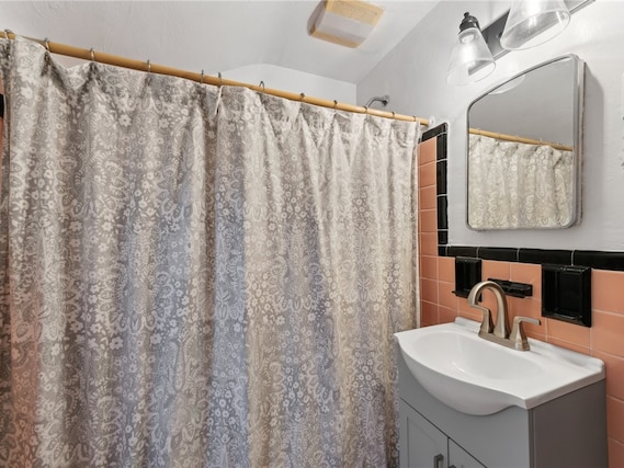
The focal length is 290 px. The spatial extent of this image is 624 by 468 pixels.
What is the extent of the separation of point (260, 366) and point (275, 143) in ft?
3.04

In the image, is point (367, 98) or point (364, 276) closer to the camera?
point (364, 276)

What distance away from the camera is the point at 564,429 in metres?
0.73

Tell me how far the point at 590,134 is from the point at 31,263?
5.79 ft

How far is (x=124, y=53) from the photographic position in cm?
137

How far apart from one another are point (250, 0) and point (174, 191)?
910 millimetres

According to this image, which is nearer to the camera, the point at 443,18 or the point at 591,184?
the point at 591,184

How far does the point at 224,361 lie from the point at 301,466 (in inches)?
22.3

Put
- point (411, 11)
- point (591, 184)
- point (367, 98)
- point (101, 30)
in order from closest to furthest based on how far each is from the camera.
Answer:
point (591, 184) < point (101, 30) < point (411, 11) < point (367, 98)

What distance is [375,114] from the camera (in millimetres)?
1439

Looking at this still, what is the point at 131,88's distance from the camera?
1.08m

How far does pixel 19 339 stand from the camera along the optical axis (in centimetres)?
95

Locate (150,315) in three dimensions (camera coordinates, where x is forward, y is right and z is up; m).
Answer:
(1.09, -0.58, -0.30)

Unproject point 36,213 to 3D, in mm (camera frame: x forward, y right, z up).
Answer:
(964, -870, 66)

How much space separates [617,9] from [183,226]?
4.92 feet

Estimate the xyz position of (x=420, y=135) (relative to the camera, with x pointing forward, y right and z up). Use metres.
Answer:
(1.54, 0.58, 0.53)

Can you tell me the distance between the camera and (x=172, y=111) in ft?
3.69

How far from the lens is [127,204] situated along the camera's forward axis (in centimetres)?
108

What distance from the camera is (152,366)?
1093mm

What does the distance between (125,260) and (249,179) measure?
1.74 ft

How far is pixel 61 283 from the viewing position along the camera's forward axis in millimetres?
996

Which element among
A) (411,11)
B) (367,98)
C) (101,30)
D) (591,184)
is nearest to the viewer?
(591,184)

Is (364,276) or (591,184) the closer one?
(591,184)
